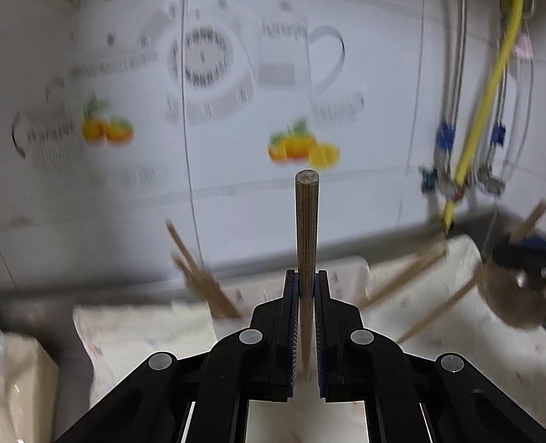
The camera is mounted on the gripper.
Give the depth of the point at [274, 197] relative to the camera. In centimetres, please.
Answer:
38.7 centimetres.
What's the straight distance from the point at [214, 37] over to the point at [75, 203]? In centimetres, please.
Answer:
25.8 centimetres.
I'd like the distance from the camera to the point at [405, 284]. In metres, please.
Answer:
0.290 metres.
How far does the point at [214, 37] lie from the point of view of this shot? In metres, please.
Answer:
0.270 metres.
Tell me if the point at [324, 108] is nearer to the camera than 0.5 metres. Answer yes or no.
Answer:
Yes.
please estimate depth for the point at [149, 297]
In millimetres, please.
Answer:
366 millimetres.
